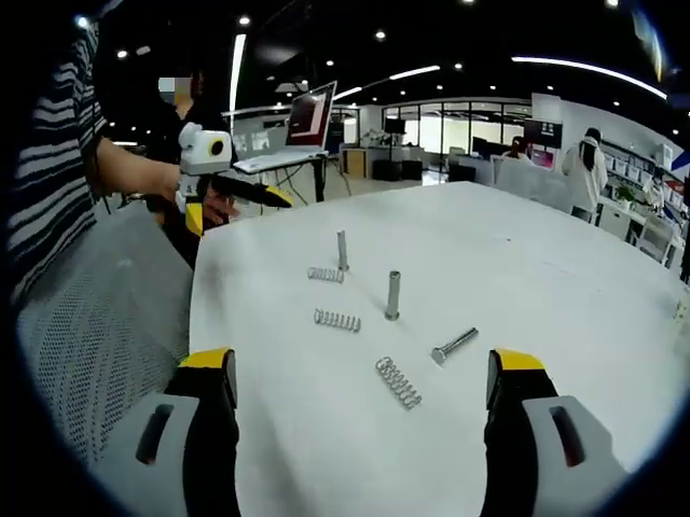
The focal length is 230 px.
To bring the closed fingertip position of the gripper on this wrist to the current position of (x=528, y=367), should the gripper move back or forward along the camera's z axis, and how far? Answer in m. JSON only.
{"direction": "back", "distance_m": 0.069}

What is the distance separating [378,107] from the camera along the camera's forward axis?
5.211 metres

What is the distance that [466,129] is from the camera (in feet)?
14.620

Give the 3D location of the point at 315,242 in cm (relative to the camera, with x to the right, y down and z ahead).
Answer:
(-7.9, -2.4, 46.3)

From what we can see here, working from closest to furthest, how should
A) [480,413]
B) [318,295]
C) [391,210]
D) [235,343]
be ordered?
[480,413] → [235,343] → [318,295] → [391,210]

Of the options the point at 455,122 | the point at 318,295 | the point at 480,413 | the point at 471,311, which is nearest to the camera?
the point at 480,413

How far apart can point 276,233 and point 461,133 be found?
5701mm

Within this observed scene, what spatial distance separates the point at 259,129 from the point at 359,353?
5.929 m

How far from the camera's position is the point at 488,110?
3938 mm

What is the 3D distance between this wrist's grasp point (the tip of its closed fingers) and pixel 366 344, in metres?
0.109

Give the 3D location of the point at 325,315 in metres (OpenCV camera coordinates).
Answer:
(-0.035, 0.074, 0.271)

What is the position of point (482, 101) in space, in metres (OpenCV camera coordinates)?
(3.099, -3.689, 3.933)

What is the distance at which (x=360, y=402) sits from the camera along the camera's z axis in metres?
0.167

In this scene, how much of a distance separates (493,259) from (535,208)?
0.716 metres

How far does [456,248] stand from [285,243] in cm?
35.3

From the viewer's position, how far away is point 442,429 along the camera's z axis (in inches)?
5.31

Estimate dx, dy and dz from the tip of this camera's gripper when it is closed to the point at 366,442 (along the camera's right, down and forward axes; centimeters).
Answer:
(0.5, 8.4, 0.7)

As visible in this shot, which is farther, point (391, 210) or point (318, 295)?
point (391, 210)

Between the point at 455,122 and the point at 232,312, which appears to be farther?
the point at 455,122

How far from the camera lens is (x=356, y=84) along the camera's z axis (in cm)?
464.7

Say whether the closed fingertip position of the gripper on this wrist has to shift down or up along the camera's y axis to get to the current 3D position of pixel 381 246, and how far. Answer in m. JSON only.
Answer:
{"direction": "up", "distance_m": 0.078}

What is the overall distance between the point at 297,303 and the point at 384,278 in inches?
5.29

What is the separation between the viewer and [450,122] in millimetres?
4653

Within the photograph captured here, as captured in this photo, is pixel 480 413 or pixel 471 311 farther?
pixel 471 311

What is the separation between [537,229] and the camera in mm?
535

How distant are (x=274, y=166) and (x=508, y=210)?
825 mm

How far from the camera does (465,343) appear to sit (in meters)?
0.218
